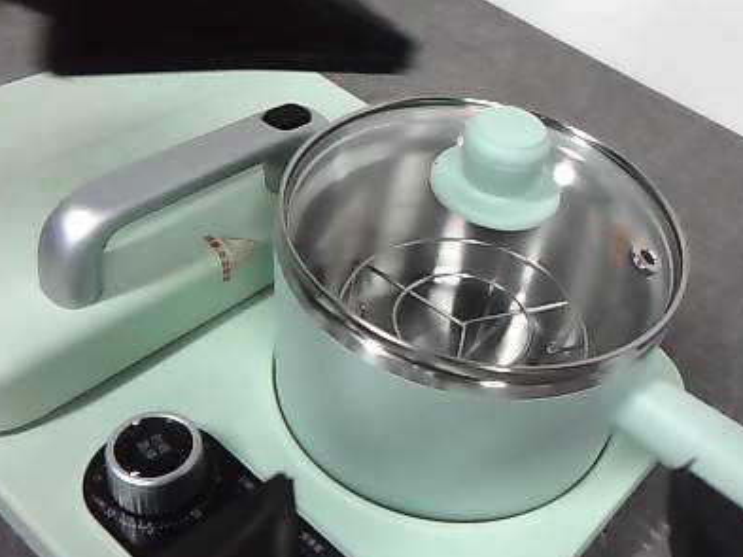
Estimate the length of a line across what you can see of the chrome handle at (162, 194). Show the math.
Real size ≈ 13.0 cm
Edges: (38, 276), (299, 106)
Apparent size = √((299 − 38)² + (276 − 106)²) = 311 px
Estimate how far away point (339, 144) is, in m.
0.339
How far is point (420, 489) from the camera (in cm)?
31.7
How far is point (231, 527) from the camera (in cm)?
10.2
